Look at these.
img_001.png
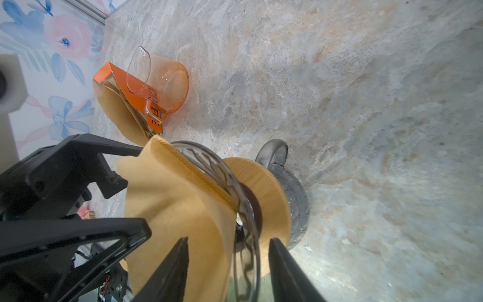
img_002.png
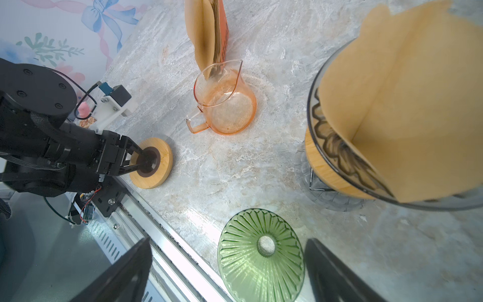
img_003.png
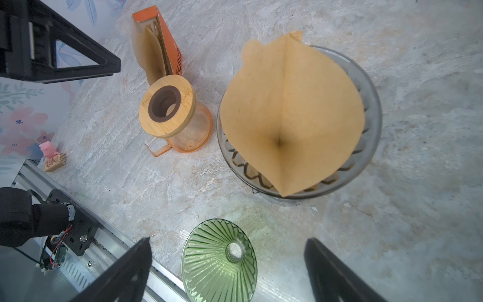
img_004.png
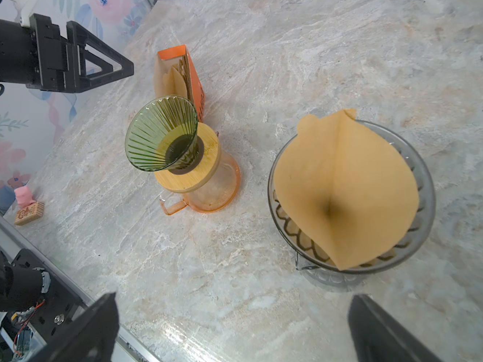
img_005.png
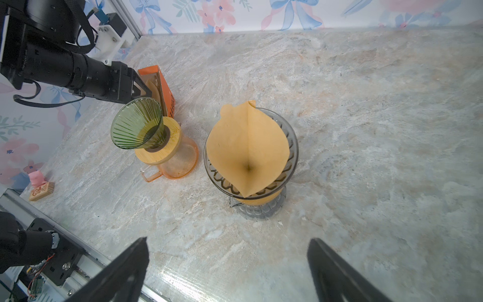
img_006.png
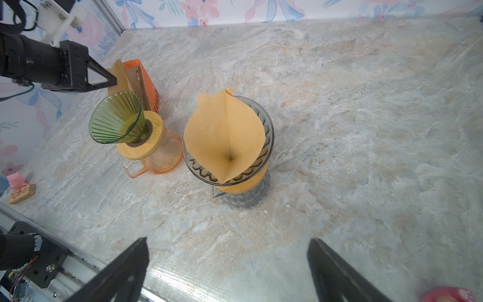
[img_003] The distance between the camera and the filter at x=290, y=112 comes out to 15.9 cm.
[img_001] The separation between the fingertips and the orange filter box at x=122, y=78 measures 35.8 cm.
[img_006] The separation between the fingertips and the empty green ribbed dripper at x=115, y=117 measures 31.7 cm.
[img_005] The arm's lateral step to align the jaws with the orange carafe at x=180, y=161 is 10.8 cm left.
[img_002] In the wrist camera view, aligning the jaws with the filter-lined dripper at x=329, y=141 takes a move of 6.8 cm right and 4.3 cm up.
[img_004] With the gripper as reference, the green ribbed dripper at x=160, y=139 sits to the left.
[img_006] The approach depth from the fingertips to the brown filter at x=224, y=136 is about 16.7 cm.
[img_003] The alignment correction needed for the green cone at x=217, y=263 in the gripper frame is 1.5 cm left and 16.3 cm down.
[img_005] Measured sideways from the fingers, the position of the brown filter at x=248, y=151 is 3.1 cm right.
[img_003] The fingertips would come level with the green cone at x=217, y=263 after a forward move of 9.1 cm.
